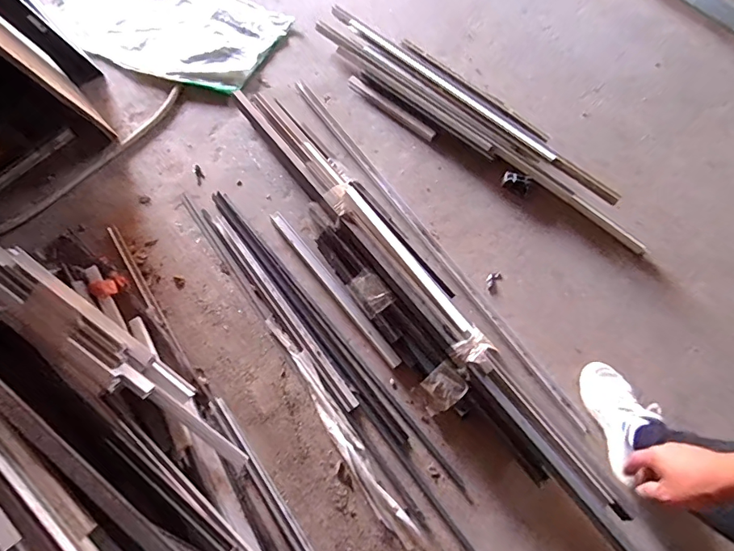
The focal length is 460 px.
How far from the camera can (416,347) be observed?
1.076 meters

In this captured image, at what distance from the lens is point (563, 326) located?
1246 millimetres

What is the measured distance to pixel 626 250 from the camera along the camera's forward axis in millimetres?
1360

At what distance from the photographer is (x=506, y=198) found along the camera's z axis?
53.97 inches

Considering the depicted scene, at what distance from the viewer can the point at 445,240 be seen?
4.247ft

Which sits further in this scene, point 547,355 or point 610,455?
point 547,355

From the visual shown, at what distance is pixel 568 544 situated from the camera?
104.4 cm

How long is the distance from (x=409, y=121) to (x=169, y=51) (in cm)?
81.8

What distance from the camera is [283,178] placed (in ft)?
4.360

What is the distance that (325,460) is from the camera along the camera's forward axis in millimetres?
1032

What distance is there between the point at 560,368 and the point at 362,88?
1021mm

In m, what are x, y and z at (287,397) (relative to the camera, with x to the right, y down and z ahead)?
(-0.191, 0.290, 1.075)

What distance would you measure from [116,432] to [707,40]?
2282mm

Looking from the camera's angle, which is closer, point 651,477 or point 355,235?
point 651,477

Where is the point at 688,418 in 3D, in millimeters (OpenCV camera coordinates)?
(782, 351, 1167)

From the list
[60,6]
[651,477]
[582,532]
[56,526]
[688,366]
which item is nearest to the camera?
[651,477]

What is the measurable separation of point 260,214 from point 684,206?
1.319 m

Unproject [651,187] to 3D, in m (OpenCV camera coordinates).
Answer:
(0.898, -0.278, 1.521)

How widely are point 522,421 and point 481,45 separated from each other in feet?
4.650

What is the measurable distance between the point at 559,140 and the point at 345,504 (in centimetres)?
128.0

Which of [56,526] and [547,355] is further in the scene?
[547,355]

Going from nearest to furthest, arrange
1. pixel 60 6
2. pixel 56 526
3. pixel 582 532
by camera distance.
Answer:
pixel 56 526 < pixel 582 532 < pixel 60 6

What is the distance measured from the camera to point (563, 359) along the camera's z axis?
1.209 m
